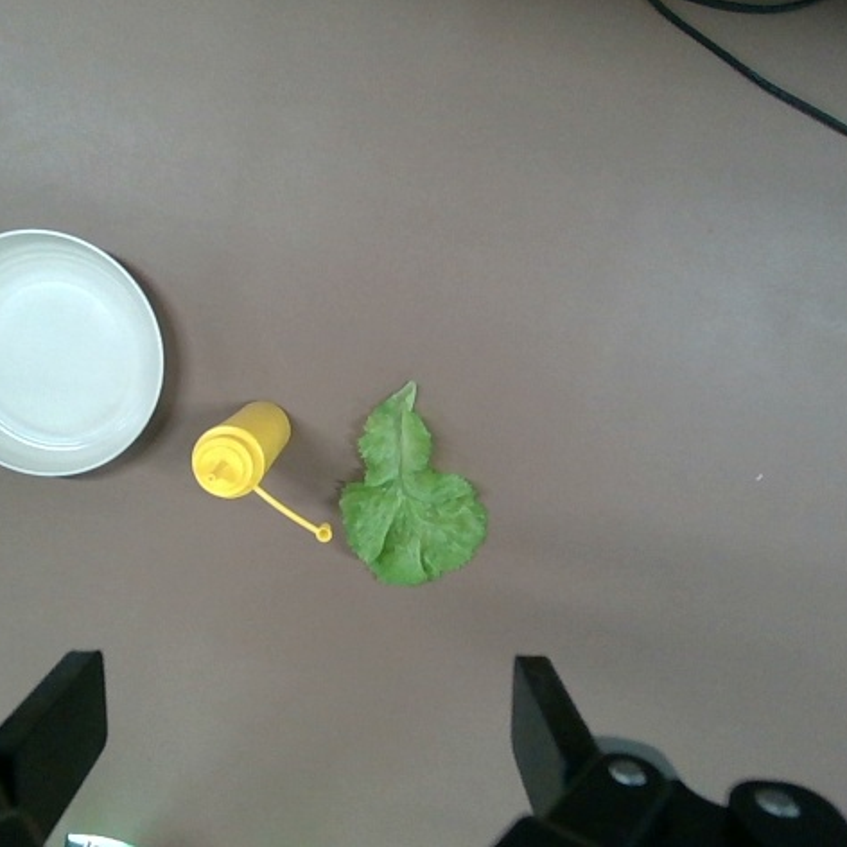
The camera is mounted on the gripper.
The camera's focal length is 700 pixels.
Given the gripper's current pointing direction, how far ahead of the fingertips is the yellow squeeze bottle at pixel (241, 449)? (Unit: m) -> 0.274 metres.
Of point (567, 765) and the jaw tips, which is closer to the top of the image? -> The jaw tips.
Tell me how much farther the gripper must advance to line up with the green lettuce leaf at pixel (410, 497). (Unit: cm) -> 40.6 centimetres.
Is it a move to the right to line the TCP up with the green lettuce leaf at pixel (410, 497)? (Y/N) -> Y.
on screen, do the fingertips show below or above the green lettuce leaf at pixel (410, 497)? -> Below.
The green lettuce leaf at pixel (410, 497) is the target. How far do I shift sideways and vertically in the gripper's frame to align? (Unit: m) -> Right: 0.054 metres / down: 0.052 metres.
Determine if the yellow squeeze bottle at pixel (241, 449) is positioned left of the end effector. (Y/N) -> Y.
